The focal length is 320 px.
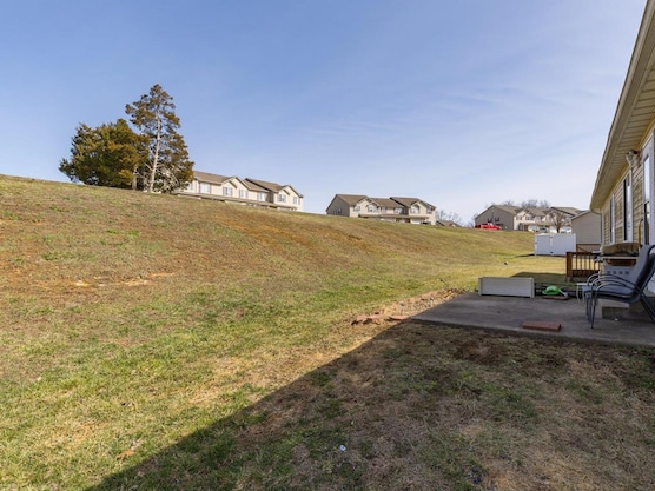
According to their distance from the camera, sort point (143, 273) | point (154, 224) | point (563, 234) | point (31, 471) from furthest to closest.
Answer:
point (563, 234), point (154, 224), point (143, 273), point (31, 471)

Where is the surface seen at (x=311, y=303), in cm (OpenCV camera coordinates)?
(-39, 138, 769)

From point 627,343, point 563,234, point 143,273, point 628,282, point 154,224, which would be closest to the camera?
point 627,343

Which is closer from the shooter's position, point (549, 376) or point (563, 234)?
point (549, 376)

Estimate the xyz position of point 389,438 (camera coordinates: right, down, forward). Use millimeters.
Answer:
(461, 1451, 2438)

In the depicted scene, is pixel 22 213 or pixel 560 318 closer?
pixel 560 318

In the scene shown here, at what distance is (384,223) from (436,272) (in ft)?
56.0

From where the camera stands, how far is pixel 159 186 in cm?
3331

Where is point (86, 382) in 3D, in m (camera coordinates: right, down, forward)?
(-2.75, 1.56, 3.61)

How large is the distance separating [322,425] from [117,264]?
7.95 m

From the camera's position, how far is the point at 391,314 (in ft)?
19.4

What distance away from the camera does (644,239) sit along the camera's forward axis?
6425 millimetres

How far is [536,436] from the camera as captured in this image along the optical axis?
2.37 meters

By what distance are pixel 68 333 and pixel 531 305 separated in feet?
26.6

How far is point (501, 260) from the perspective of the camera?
21725mm

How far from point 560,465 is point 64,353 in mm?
5595

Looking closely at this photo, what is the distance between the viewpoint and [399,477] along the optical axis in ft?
6.66

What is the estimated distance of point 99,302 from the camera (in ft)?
20.8

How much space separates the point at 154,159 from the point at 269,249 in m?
25.4

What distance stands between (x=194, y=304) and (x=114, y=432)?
14.5 ft

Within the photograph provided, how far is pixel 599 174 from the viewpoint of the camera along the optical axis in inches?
375

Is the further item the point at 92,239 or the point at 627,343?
the point at 92,239

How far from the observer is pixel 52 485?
6.71 ft
